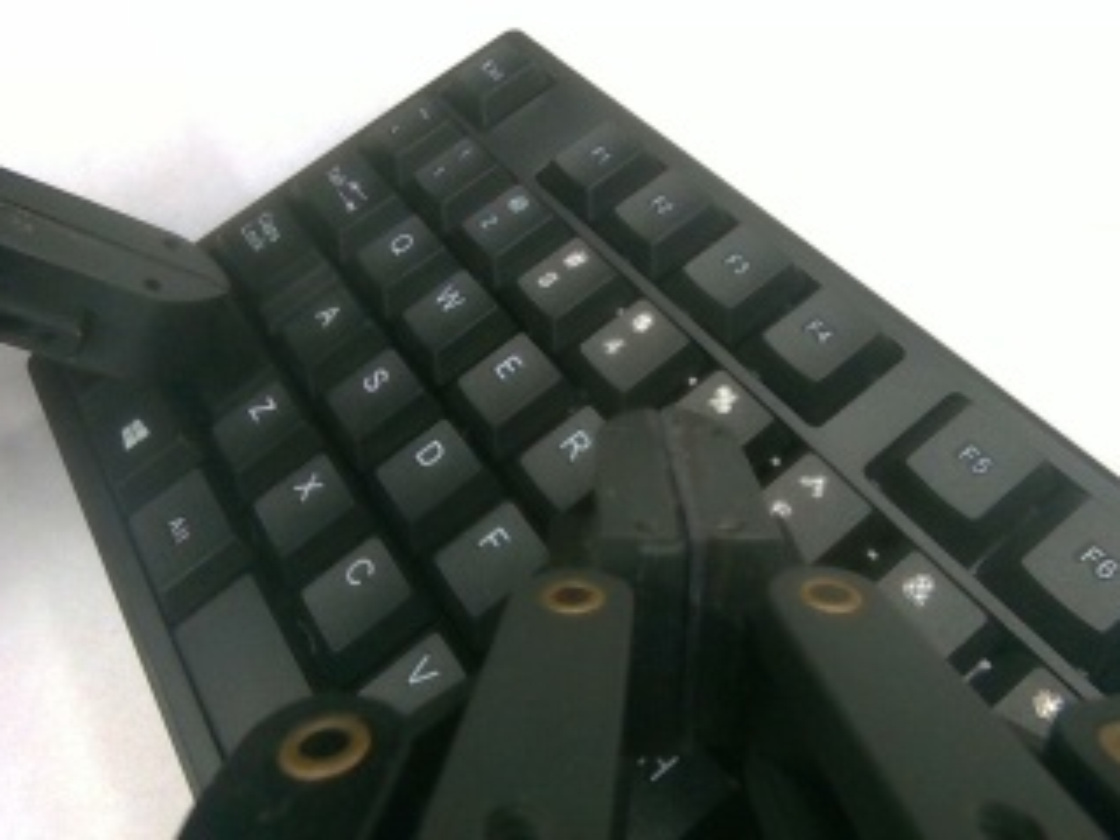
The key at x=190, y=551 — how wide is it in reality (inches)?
0.6 inches.
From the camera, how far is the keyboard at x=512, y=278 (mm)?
136 millimeters.
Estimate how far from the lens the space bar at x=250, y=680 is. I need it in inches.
4.4 inches.
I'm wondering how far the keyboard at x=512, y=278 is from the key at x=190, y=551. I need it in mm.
70 millimeters.
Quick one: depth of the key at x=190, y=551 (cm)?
12.2 centimeters.
